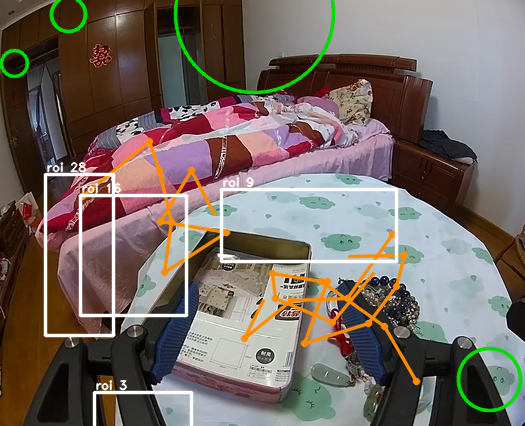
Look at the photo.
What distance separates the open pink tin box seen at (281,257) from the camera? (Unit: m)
0.33 meters

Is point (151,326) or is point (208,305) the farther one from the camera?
point (208,305)

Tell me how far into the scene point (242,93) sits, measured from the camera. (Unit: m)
3.33 meters

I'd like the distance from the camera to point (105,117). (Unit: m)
2.42 meters

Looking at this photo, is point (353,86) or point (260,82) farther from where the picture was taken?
point (260,82)

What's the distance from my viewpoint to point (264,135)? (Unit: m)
1.12 meters

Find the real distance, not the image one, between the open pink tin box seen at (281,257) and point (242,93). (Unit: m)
3.56 meters

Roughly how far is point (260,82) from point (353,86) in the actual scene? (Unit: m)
1.51 meters

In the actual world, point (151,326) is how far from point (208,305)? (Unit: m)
0.21 meters

